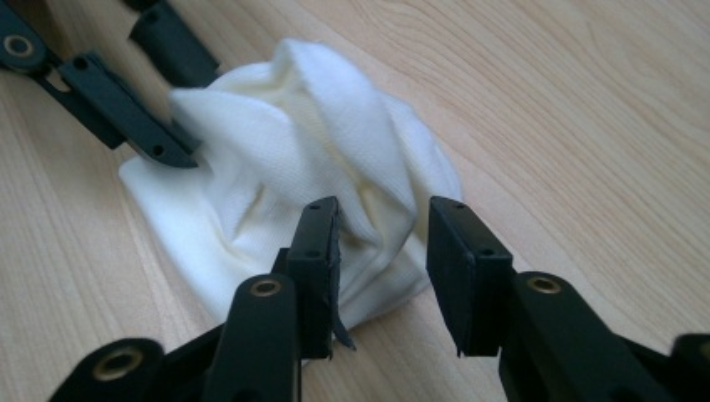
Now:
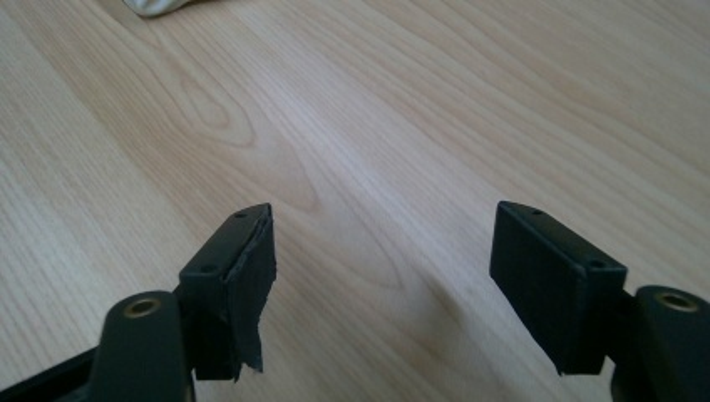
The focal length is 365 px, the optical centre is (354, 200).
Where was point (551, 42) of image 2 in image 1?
out of view
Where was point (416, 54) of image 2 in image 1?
out of view
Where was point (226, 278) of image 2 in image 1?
on the gripper
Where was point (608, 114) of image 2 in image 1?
out of view
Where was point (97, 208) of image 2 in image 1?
out of view
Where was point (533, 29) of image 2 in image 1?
out of view
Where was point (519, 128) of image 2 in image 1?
out of view
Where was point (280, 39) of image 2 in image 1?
out of view
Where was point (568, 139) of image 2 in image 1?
out of view
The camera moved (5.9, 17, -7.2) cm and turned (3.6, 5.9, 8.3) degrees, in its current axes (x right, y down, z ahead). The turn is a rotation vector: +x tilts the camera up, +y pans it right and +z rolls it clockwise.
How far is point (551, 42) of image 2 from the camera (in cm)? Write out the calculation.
Same point in image 1: out of view, so can't triangulate
Depth ≈ 18.3 cm
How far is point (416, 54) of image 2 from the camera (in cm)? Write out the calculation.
Same point in image 1: out of view, so can't triangulate
Depth ≈ 17.1 cm
